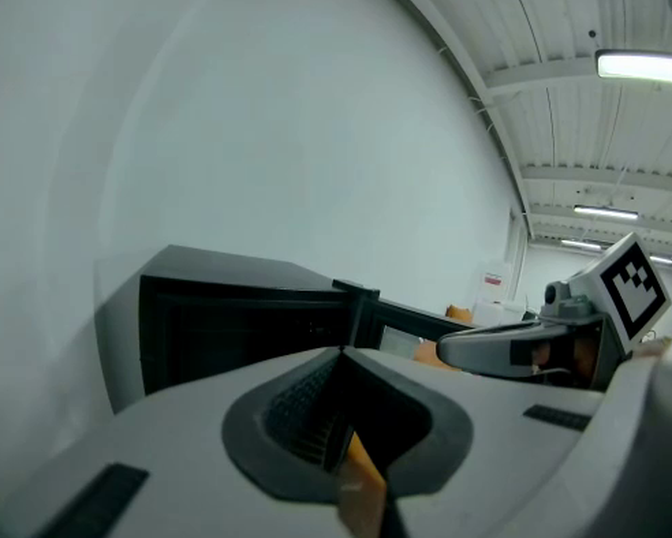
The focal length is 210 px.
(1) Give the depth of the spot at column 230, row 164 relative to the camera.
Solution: 504 millimetres
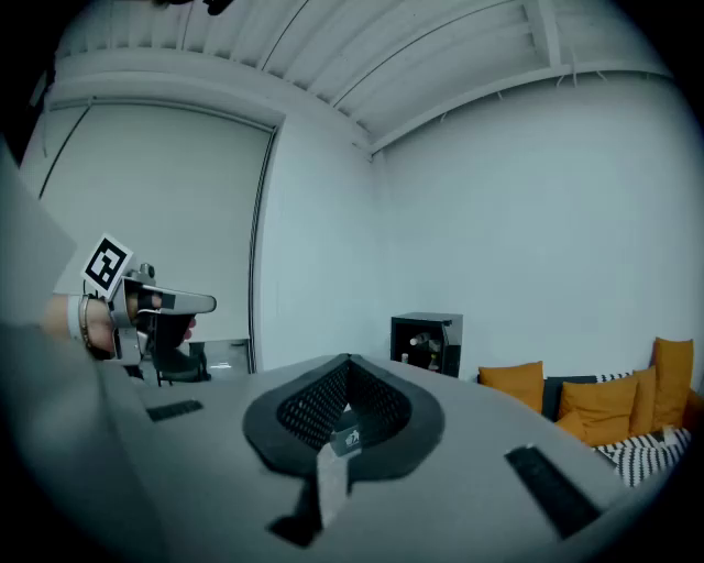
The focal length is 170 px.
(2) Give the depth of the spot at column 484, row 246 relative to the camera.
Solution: 928 millimetres
